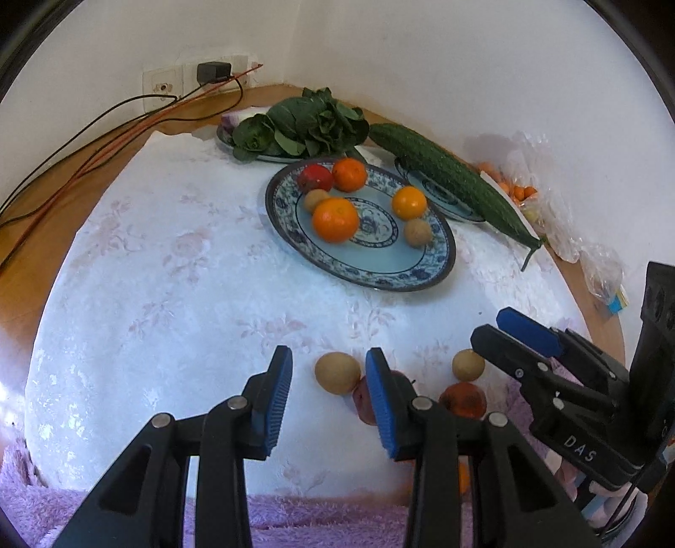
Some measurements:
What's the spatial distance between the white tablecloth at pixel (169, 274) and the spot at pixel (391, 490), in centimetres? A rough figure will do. 20 centimetres
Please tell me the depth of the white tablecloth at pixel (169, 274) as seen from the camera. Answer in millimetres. 154 millimetres
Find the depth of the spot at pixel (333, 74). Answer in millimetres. 487 millimetres
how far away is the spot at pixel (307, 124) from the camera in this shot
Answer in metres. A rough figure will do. 0.24 metres
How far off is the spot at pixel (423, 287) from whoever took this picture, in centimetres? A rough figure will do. 18 centimetres
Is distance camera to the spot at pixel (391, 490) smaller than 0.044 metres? No
